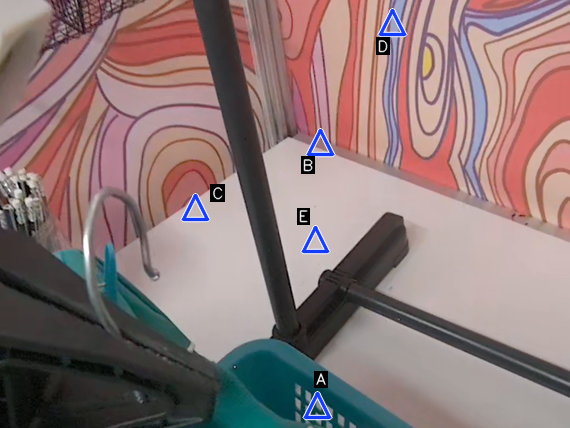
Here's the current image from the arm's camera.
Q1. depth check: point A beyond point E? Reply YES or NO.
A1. NO.

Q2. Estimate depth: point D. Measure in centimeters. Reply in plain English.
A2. Somewhere near 71.6 cm.

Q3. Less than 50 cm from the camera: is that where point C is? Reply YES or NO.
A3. NO.

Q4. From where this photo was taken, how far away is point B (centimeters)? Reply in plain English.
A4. It's roughly 89.8 cm from the lens.

